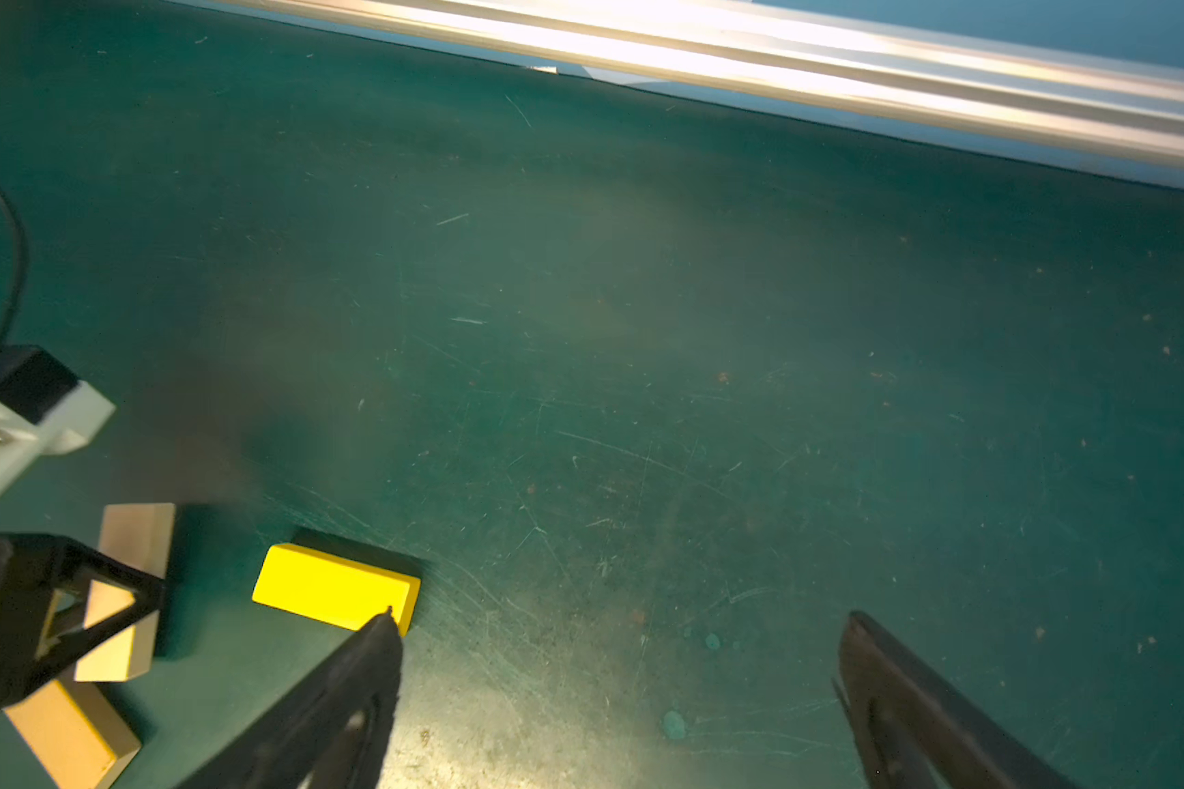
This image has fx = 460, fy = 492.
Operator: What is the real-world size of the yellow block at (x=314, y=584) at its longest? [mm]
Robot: It's 94 millimeters long.
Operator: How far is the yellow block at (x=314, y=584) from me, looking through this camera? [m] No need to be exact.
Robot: 0.27 meters, roughly.
